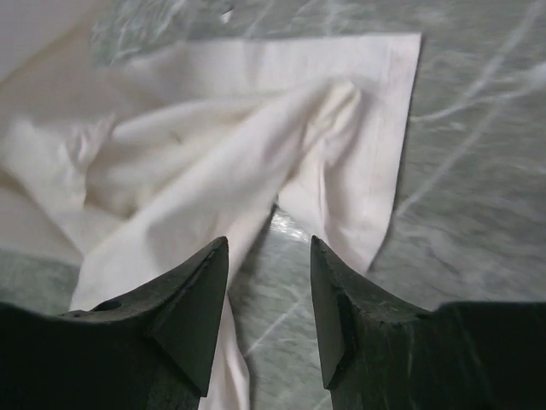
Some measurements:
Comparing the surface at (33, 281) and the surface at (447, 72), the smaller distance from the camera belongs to the surface at (447, 72).
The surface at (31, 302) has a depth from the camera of 42.2 centimeters.
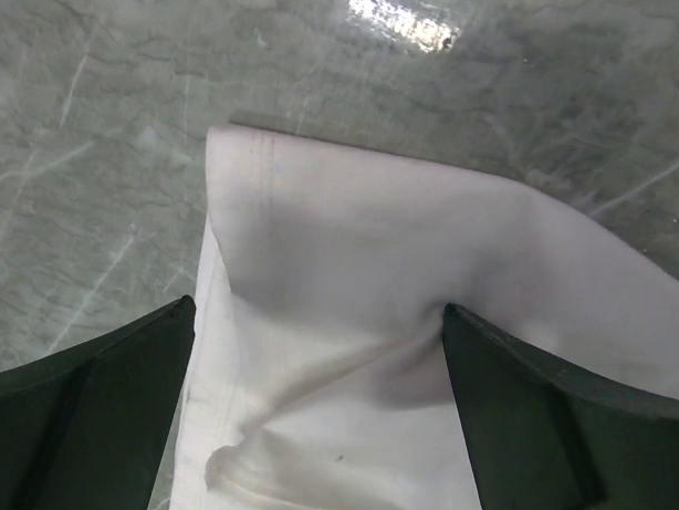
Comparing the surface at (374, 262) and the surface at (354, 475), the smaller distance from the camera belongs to the surface at (374, 262).
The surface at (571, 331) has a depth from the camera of 13.6 centimeters.
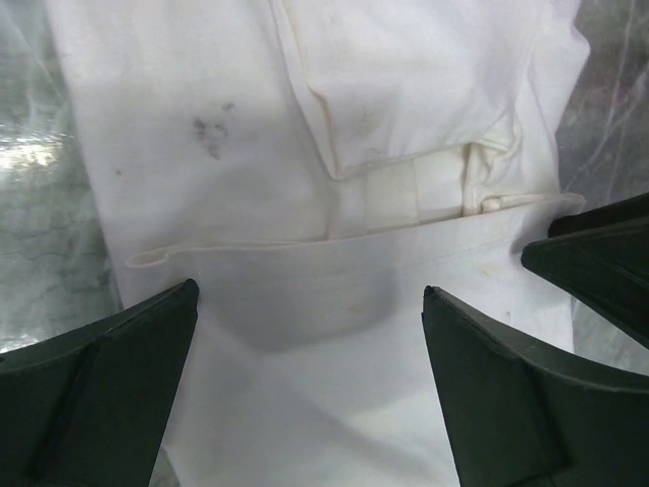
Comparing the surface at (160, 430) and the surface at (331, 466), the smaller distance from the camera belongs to the surface at (160, 430).
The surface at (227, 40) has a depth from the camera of 14.7 centimeters.
